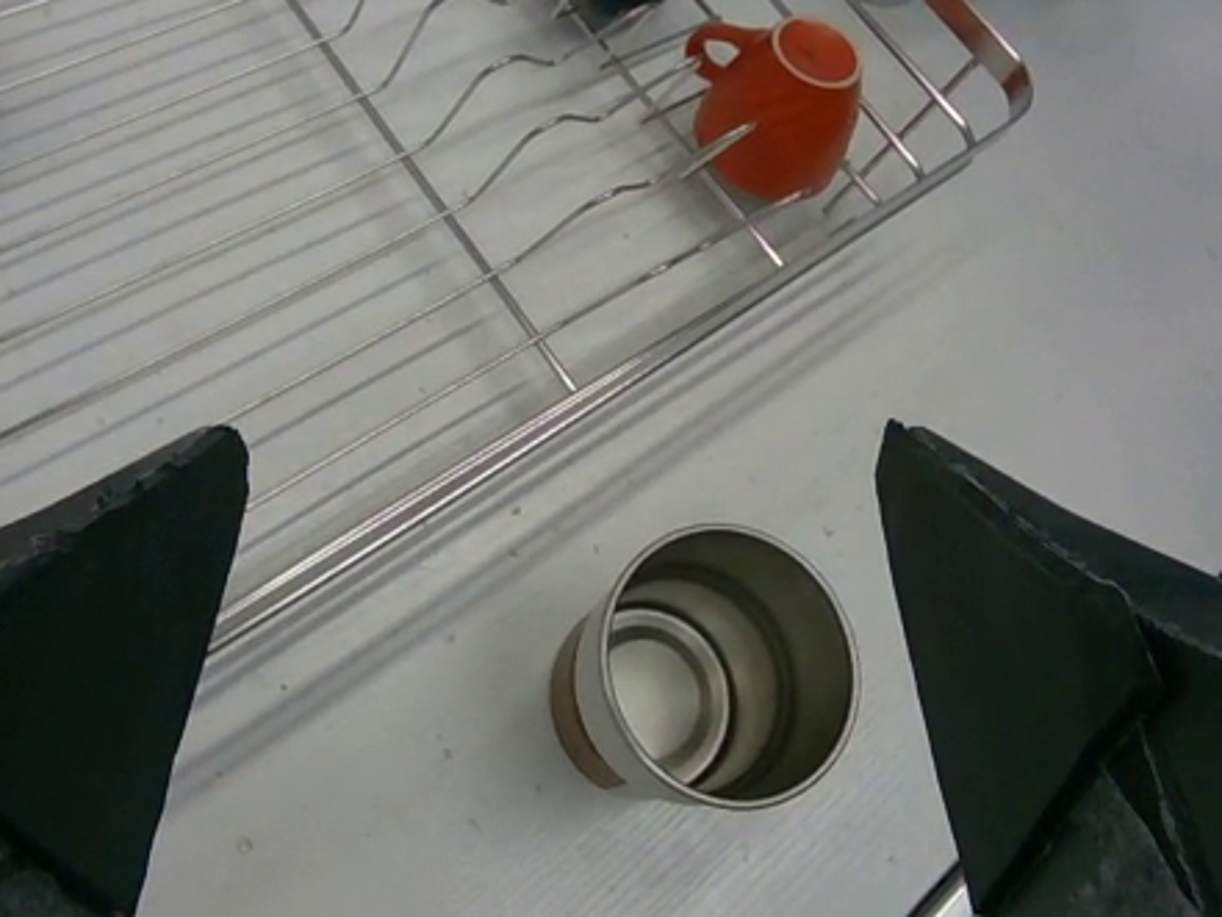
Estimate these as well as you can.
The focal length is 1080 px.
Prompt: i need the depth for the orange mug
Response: about 41.1 centimeters

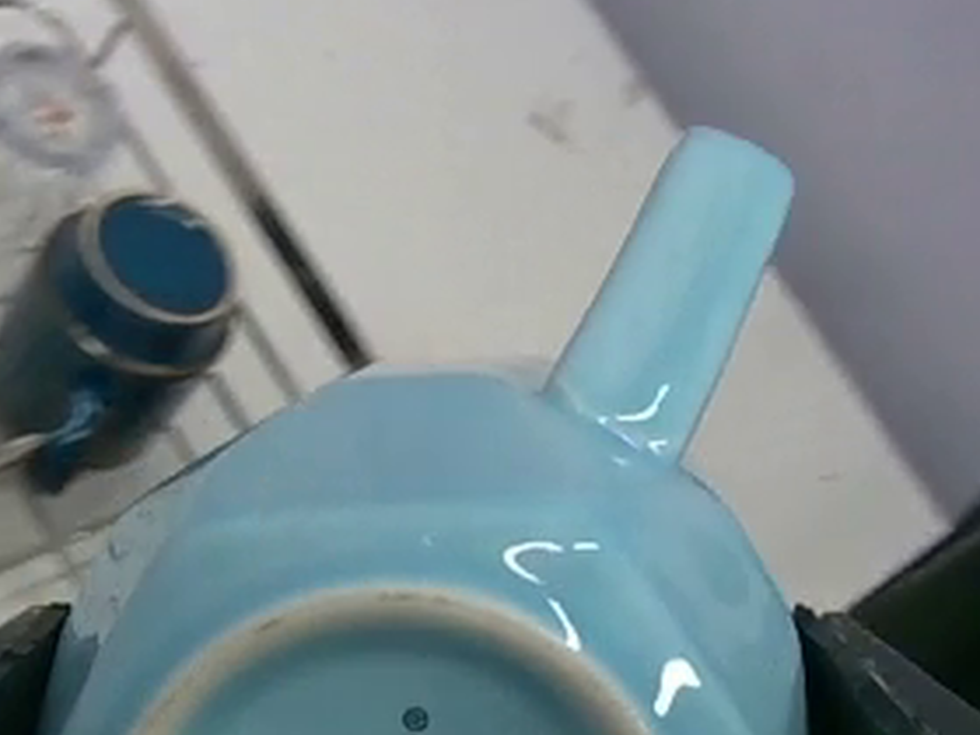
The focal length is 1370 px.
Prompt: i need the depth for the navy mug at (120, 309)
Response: about 39.8 centimeters

